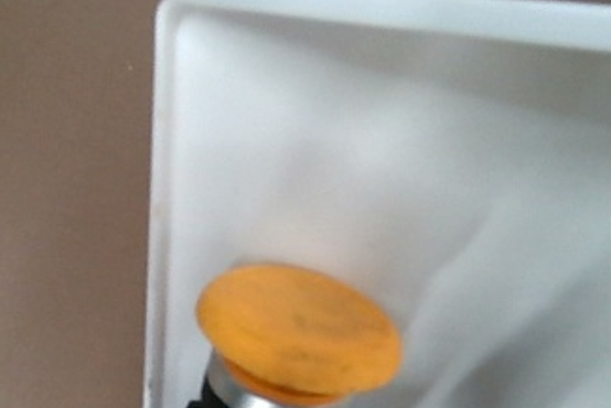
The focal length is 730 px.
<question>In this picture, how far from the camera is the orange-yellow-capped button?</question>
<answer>174 millimetres.</answer>
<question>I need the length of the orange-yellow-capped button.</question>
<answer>51 millimetres.</answer>
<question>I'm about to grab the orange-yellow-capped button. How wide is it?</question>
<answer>34 millimetres.</answer>
